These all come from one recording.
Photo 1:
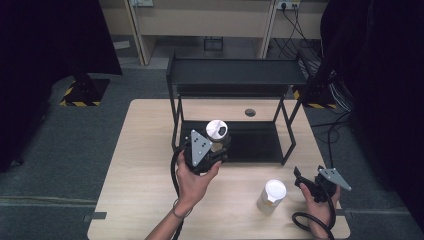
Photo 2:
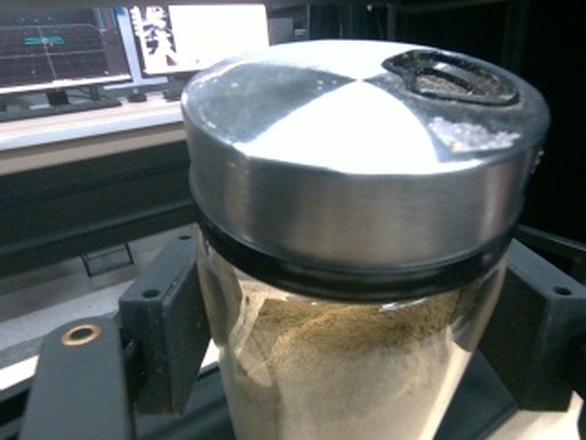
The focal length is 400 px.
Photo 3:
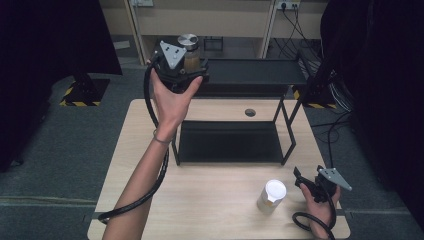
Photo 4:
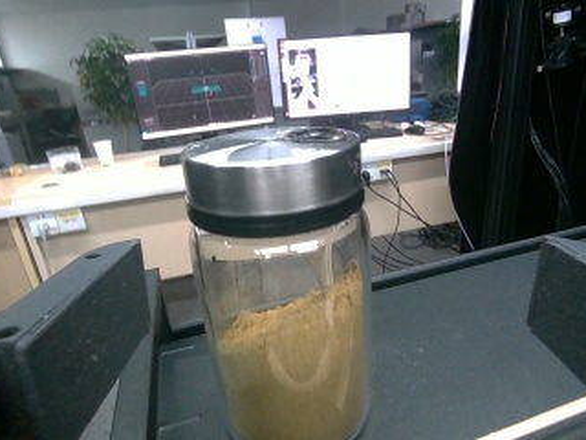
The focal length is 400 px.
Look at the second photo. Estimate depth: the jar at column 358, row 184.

It's 0.05 m away.

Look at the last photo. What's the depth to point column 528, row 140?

Point column 528, row 140 sits about 1.18 m away.

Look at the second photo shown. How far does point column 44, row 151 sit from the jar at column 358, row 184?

About 1.36 m apart.

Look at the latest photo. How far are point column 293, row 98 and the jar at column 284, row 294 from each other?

2.04 m

